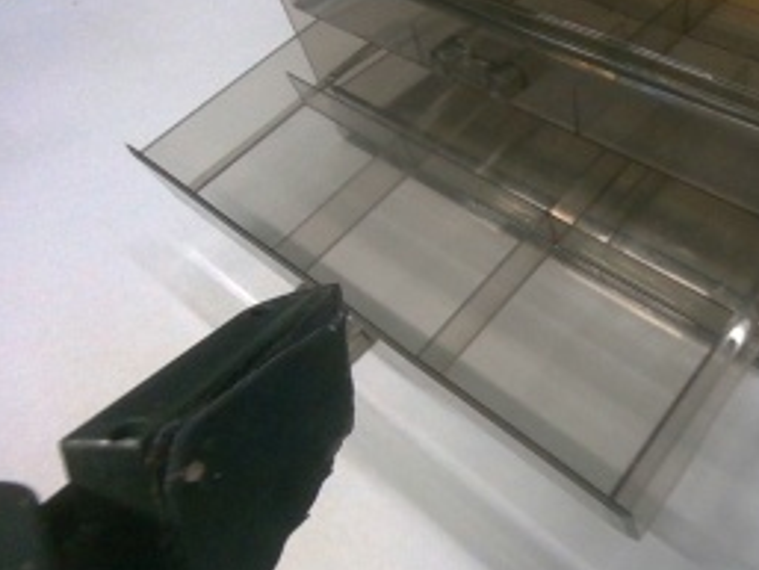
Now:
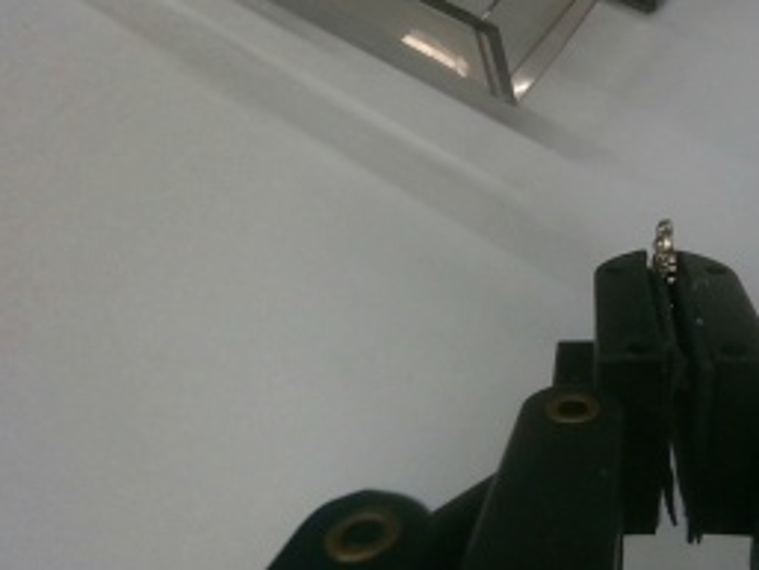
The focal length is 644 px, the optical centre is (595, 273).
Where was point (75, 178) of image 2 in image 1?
hidden
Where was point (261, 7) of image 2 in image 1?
[382, 350]
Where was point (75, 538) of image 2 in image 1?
out of view
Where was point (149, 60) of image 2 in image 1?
hidden
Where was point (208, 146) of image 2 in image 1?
[322, 519]
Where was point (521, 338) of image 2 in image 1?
out of view
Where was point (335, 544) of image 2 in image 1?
on the gripper
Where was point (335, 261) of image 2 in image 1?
out of view
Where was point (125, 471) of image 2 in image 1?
out of view
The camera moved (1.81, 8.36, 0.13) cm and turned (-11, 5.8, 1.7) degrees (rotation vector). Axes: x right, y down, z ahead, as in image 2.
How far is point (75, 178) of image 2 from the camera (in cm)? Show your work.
Same point in image 1: hidden, so can't triangulate
Depth by eye ≈ 19.9 cm
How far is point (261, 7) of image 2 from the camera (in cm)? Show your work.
Same point in image 1: (382, 350)
Lens distortion: small
Corrected for the turn = (382, 350) rotated by (11, -5.8, -1.7) degrees = (309, 234)
Parallax in y = 234 − 7 = 227 px
Pixels from centre = 234 − 273 = -39 px
Depth = (focal length × move down − pixels from centre × move ahead) ÷ parallax = (644 × 8.36 − (-39) × 0.13) ÷ 227 = (5383.84 − (-5.07)) ÷ 227 = 5388.91 ÷ 227 = 23.7 cm
